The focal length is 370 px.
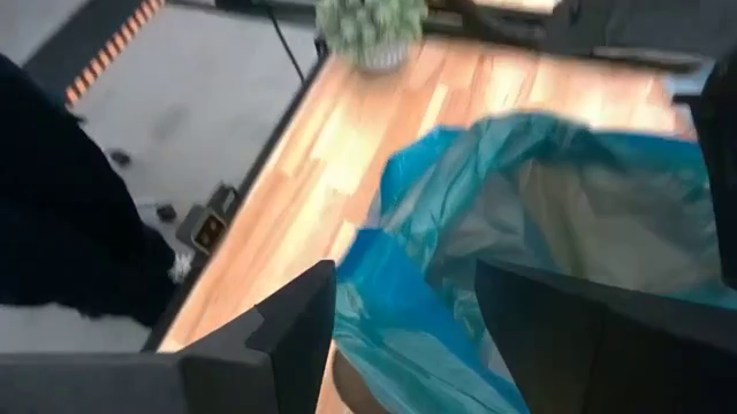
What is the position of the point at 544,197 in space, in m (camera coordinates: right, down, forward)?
(0.108, -0.007, 0.230)

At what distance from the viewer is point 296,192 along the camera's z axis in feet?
1.643

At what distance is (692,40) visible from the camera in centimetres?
50.9

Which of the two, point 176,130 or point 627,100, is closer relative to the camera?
point 627,100

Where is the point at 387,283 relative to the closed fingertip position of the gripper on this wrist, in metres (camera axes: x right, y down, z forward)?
(-0.004, 0.008, 0.025)

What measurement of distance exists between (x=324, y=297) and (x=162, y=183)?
162.2cm

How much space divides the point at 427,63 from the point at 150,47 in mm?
1907

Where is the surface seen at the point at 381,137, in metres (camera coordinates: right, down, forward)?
(0.017, -0.101, 0.526)

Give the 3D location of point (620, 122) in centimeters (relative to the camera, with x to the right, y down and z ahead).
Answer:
(33.1, -11.4, 48.8)

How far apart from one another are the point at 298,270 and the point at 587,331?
41.0 centimetres

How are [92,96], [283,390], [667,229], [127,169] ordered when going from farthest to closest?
[92,96], [127,169], [667,229], [283,390]

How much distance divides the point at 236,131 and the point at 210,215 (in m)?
1.221

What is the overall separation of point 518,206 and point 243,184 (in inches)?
15.77

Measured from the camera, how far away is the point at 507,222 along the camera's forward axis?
0.661 ft

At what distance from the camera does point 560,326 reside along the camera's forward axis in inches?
2.65

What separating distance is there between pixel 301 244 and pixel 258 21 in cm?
180.5

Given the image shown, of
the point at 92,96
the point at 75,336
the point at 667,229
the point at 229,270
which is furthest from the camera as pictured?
the point at 92,96

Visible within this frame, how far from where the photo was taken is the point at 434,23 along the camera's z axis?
0.588 metres

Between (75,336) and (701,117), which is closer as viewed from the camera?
(701,117)

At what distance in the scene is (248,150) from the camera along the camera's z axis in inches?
59.42

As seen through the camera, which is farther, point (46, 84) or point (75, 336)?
point (46, 84)

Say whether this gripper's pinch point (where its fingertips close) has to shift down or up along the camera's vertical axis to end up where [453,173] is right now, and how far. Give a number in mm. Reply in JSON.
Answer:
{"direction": "up", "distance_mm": 37}

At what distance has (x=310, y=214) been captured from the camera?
1.582 feet

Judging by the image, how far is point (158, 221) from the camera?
4.510 feet

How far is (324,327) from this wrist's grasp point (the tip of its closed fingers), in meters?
0.030

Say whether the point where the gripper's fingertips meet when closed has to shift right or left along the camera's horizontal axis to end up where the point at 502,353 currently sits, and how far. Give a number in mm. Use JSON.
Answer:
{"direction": "right", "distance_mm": 21}

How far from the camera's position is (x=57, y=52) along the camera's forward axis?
192.6cm
